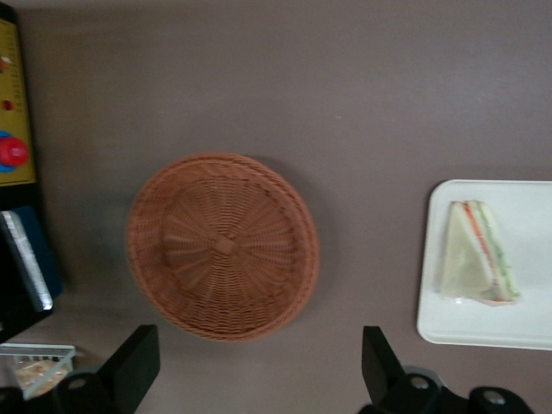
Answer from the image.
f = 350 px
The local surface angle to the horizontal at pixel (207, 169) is 57°.
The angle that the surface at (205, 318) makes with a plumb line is 45°.
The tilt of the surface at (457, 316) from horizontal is 0°.
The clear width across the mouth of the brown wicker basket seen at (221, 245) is 271 millimeters.
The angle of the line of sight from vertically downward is 14°.
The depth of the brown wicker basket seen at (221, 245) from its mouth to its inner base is 47 millimeters.
